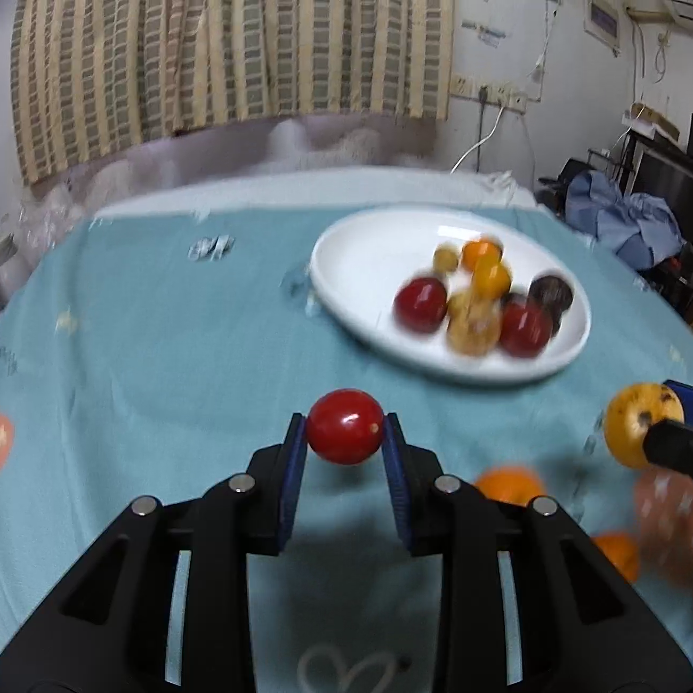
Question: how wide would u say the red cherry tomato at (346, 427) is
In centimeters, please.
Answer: 2.6 centimeters

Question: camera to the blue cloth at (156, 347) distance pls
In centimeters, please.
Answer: 22.8 centimeters

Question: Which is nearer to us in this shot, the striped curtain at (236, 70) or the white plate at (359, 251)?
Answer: the white plate

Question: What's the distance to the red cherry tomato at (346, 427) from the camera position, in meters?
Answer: 0.104 meters

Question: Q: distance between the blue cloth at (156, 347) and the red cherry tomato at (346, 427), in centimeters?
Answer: 19.3 centimeters

